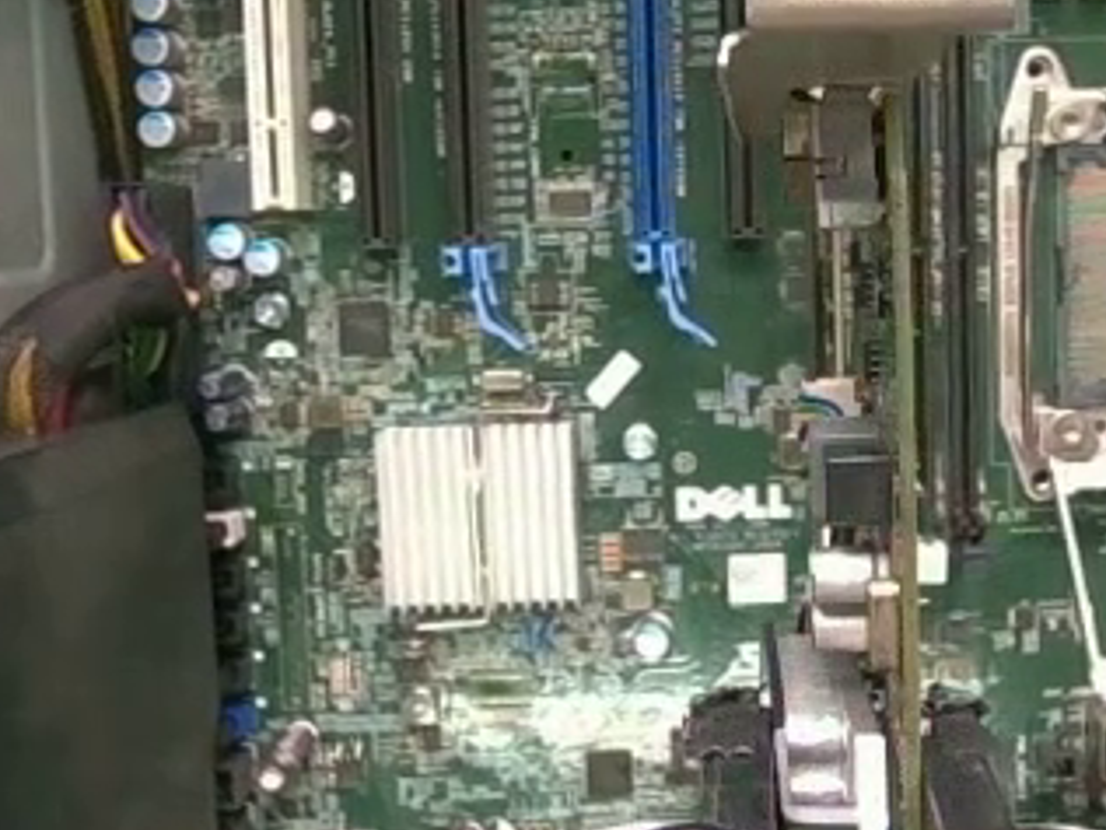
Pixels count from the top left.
> Which way does the heatsink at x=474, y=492 have to go in the picture to reach the motherboard at x=561, y=313? Up or down?
Options: up | down
up
> Considering only width, is the heatsink too wide to pass between fingers opened to 0.7 in?
Options: No | Yes
Yes
